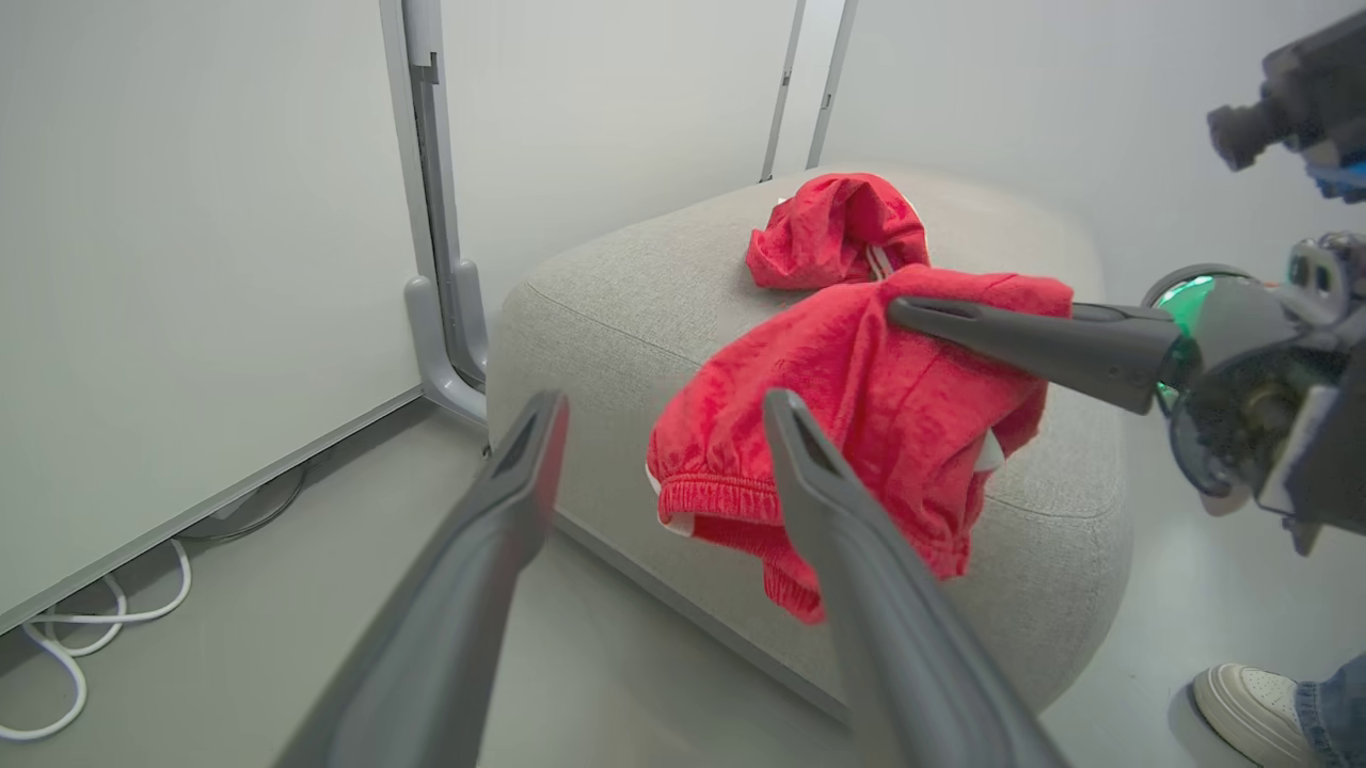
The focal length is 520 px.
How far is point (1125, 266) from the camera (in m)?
1.065
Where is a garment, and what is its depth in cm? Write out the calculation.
Location: (908, 398)
Opposite edges: (726, 347), (985, 478)
Size in pixels = sqrt((985 - 726)**2 + (478 - 347)**2) = 290 px
True size ~ 10.5 cm
Distance = focal length * true size / size in pixels = 520 * 10.5 / 290 = 18.8 cm
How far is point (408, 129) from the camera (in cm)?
59.4
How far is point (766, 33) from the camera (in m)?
1.187
